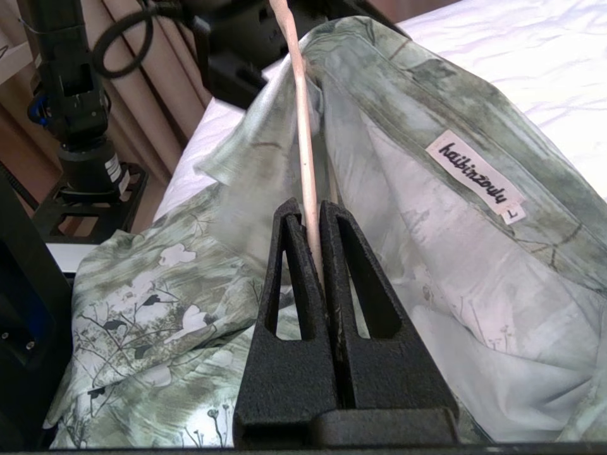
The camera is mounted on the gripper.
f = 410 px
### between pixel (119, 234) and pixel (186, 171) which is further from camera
Pixel (186, 171)

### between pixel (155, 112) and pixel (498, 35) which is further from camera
Pixel (155, 112)

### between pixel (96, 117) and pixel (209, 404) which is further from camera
Pixel (96, 117)

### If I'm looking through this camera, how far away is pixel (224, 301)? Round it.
35 cm

